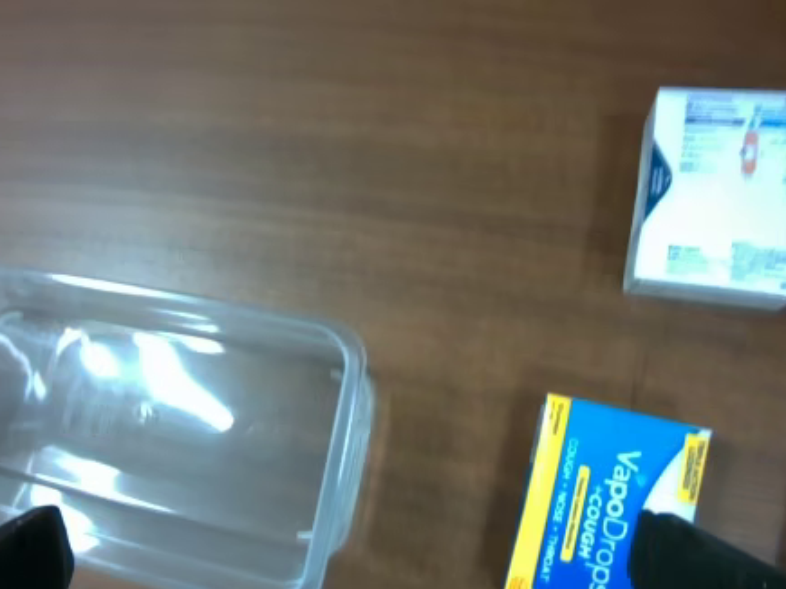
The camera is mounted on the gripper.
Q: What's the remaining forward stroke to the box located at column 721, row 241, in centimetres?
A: 21 centimetres.
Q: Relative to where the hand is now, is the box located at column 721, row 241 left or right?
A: Right.
